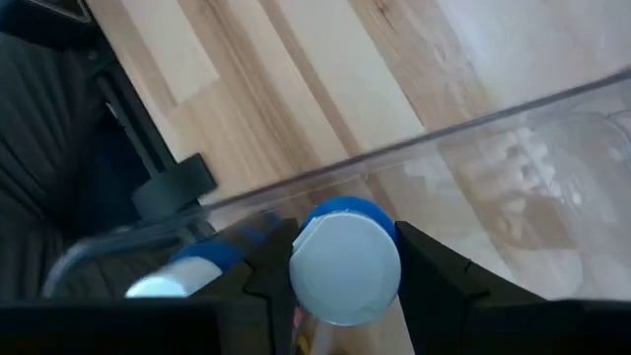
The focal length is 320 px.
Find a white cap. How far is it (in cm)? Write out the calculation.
Pixel: (345, 262)
Endpoints: (345, 212), (345, 324)
Apparent size = 324 − 212 = 112 px
Physical size ≈ 2.6 cm
Depth = focal length × physical size / apparent size = 320 × 2.6 / 112 = 7.4 cm
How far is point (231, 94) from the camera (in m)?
0.196
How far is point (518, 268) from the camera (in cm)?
17.5
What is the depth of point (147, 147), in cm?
20.9
